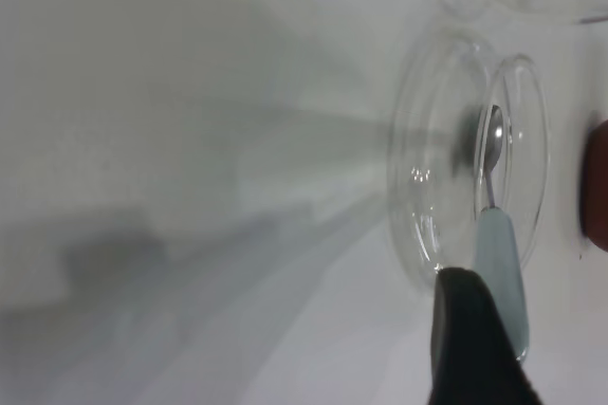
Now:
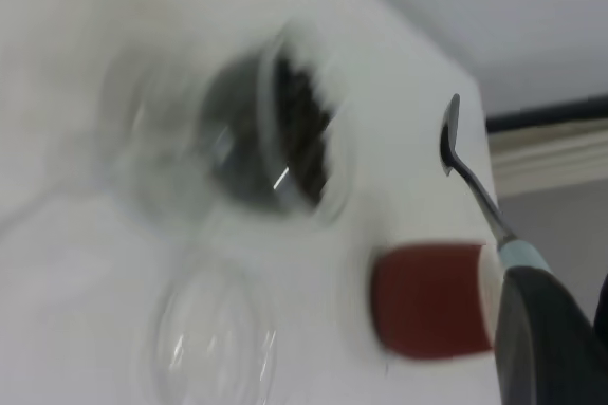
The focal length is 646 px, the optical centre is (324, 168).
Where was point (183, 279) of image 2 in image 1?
[443, 59]
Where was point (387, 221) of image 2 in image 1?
[603, 88]
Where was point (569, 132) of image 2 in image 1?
out of view
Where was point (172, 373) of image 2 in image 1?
[417, 182]
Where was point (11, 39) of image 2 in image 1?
out of view
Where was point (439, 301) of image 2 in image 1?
out of view
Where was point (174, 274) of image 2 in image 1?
[436, 47]
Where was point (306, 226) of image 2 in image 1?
[547, 54]
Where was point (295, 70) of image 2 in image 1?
out of view
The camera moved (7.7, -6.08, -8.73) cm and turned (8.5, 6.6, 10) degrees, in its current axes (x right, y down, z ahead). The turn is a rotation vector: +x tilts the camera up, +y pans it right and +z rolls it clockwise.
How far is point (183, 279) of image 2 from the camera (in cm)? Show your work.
Same point in image 1: (443, 59)
Lens distortion: small
Without the rotation = (443, 59) rotated by (-8.5, -6.6, -10) degrees = (355, 144)
Shift in x = 355 - 183 = 172 px
Pixels from centre = 355 - 324 = 31 px
Depth = (focal length * move right - pixels from centre * move ahead) / shift = (646 * 7.7 - 31 * (-8.73)) / 172 = (4974.2 - (-270.63)) / 172 = 5244.83 / 172 = 30.5 cm
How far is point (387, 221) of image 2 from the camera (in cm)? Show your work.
Same point in image 1: (603, 88)
Lens distortion: small
Without the rotation = (603, 88) rotated by (-8.5, -6.6, -10) degrees = (507, 147)
Shift in x = 507 - 387 = 120 px
Pixels from centre = 507 - 324 = 183 px
Depth = (focal length * move right - pixels from centre * move ahead) / shift = (646 * 7.7 - 183 * (-8.73)) / 120 = (4974.2 - (-1597.59)) / 120 = 6571.79 / 120 = 54.8 cm
